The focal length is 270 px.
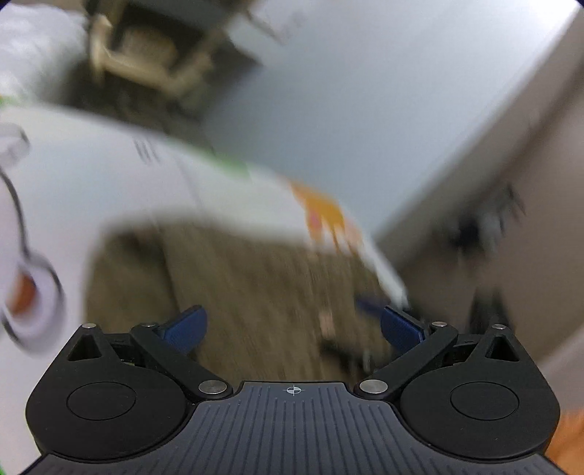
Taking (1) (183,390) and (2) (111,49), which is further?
(2) (111,49)

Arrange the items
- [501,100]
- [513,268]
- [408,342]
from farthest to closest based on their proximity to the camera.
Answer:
1. [513,268]
2. [501,100]
3. [408,342]

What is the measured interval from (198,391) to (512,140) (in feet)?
4.28

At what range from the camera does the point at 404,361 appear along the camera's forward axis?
0.244 ft

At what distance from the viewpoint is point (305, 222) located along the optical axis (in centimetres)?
44.1

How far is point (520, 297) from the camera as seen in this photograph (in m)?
0.89

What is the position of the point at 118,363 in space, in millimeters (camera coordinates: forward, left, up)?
(64, 50, -33)

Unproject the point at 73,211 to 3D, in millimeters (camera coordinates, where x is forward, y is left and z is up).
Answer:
(182, 188, 33)

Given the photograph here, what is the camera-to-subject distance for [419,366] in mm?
70

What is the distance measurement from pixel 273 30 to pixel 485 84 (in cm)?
110.0

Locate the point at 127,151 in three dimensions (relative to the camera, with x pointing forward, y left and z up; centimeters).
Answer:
(26.6, 19.0, 11.3)

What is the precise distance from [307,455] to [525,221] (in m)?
1.33

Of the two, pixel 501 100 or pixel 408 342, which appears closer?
pixel 408 342

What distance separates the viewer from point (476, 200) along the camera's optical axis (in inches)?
41.20

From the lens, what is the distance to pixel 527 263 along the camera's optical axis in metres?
0.88

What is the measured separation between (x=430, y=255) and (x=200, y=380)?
4.345 feet

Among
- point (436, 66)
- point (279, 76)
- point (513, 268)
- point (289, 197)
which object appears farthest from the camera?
point (279, 76)

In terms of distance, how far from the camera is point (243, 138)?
1.37 m

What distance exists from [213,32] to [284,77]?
20.22 inches

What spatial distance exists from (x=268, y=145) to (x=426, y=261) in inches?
36.50

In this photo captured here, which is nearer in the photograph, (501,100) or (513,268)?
(501,100)

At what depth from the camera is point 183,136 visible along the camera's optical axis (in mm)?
1495

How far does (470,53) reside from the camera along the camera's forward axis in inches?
23.45
